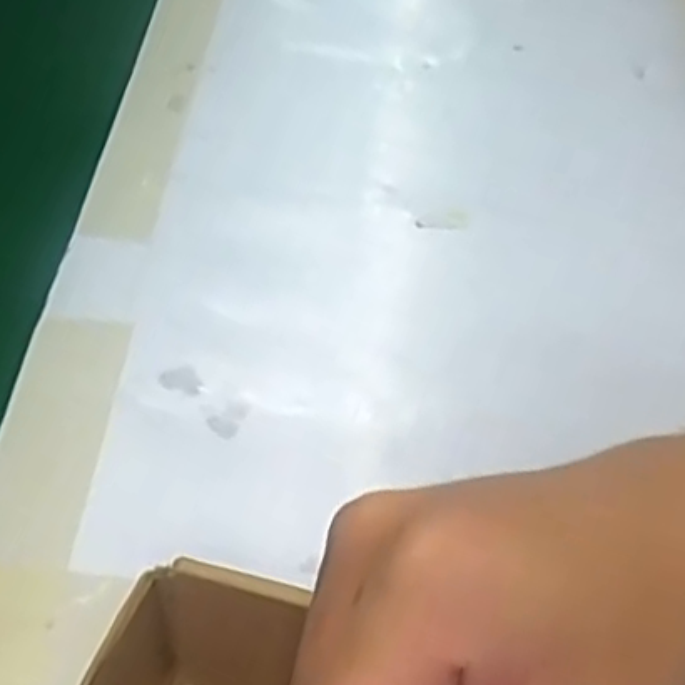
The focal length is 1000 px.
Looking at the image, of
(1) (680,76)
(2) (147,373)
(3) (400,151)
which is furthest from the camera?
(1) (680,76)

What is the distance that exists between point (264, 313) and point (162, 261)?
56 millimetres

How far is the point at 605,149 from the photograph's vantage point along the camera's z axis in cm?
53.1

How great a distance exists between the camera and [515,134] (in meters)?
0.533

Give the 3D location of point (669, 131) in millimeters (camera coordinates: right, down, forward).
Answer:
(176, -116, 544)

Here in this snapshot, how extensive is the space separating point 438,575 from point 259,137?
13.92 inches

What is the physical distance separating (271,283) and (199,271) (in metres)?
0.033

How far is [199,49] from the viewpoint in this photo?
1.821ft

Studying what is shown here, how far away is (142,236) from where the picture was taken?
0.468 metres

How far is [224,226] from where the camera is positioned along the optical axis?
0.475 meters

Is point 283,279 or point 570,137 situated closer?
point 283,279

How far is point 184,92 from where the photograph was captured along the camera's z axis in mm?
536

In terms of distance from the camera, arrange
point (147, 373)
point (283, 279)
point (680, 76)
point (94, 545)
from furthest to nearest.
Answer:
point (680, 76) > point (283, 279) > point (147, 373) > point (94, 545)

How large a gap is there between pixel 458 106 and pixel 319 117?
78 mm

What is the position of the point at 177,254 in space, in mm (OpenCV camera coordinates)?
(-77, -42, 461)

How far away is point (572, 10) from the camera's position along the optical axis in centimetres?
60.6

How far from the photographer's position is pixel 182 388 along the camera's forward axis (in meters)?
0.412

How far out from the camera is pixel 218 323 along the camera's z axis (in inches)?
17.25

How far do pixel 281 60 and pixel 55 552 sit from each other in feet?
1.034

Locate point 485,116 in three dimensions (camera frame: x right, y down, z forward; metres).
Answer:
(0.077, -0.125, 0.544)

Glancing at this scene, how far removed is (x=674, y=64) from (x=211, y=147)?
27.7cm
